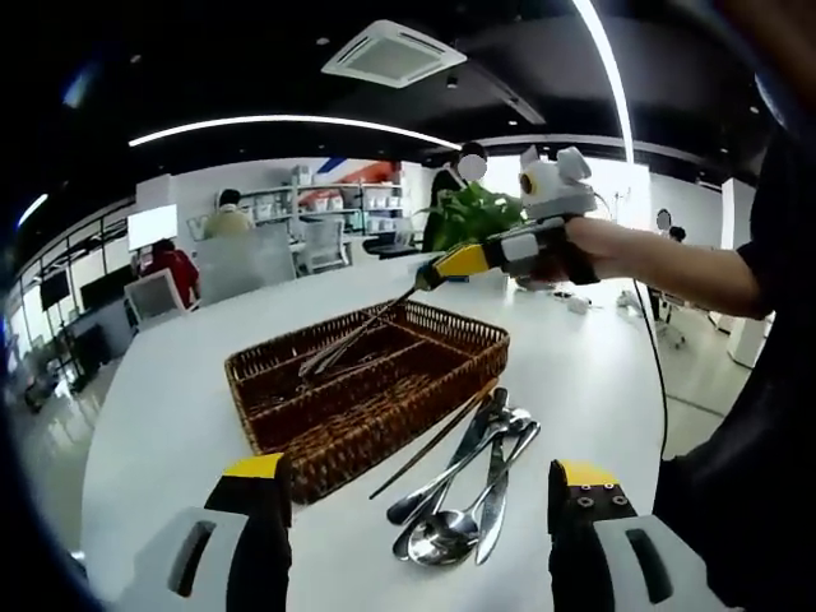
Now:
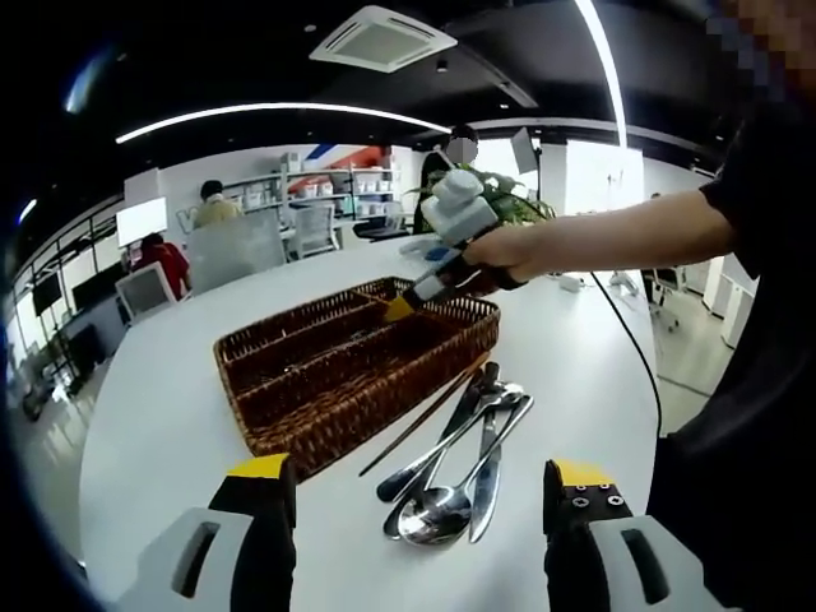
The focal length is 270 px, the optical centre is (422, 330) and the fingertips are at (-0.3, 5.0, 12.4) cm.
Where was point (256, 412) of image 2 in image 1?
[268, 433]
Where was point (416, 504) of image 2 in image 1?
[426, 528]
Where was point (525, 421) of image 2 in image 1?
[532, 447]
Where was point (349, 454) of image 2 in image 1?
[360, 477]
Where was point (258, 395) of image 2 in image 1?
[270, 417]
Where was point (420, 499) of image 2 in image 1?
[429, 522]
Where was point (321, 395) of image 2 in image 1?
[332, 418]
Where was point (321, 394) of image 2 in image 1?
[332, 417]
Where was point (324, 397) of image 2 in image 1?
[335, 419]
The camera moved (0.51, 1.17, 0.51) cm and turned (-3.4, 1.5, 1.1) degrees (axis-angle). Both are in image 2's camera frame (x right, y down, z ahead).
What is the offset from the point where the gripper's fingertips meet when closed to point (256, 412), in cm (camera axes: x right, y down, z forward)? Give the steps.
Same point in image 1: (268, 433)
Lens distortion: too large to triangulate
Depth ≈ 22.2 cm
Right of the camera ≈ -16.5 cm
Down from the camera ≈ 8.2 cm
Offset = (right, down, depth) - fingertips = (-16.5, 8.2, 22.2) - (-0.3, 5.0, 12.4) = (-16.2, 3.2, 9.8) cm
Between the fingers? no
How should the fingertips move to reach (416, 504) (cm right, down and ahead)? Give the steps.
Same point in image 1: (426, 528)
Lens distortion: too large to triangulate
Depth ≈ 14.6 cm
Right of the camera ≈ -0.4 cm
Down from the camera ≈ 11.1 cm
Offset = (right, down, depth) - fingertips = (-0.4, 11.1, 14.6) - (-0.3, 5.0, 12.4) = (-0.1, 6.1, 2.2) cm
Between the fingers? no
